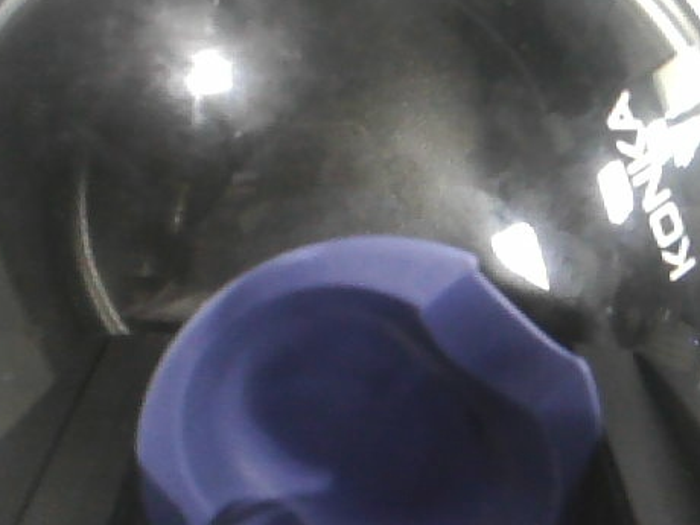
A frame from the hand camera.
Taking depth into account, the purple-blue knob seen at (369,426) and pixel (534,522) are 22mm apart.
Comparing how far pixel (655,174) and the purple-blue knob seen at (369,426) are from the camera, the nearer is the purple-blue knob seen at (369,426).
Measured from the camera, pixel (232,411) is 87mm away.
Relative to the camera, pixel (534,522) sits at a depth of 88mm.
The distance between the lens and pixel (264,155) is 200mm.
